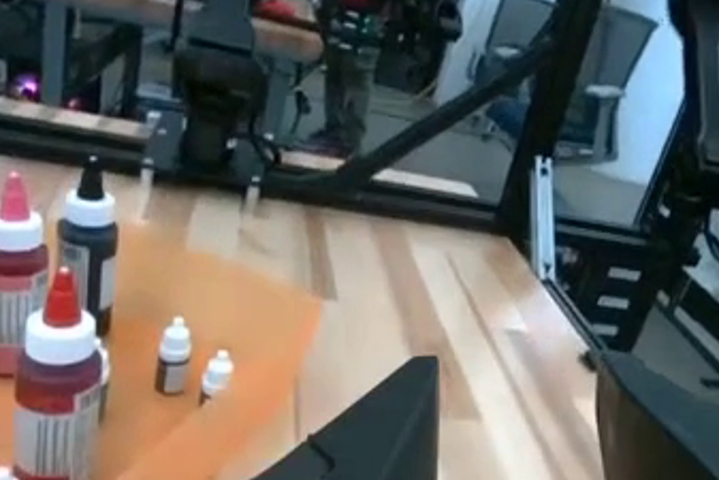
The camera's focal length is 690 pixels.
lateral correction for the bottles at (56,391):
left
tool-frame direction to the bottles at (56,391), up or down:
down
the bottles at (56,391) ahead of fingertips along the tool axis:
0.170 m
